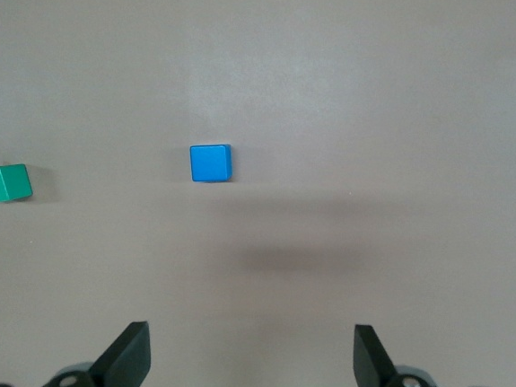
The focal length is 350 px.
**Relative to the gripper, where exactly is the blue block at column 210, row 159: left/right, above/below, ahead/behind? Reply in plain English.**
For the jaws to reach the blue block at column 210, row 159, they need to travel 8.0 centimeters left, 8.6 centimeters up and 33.3 centimeters forward.

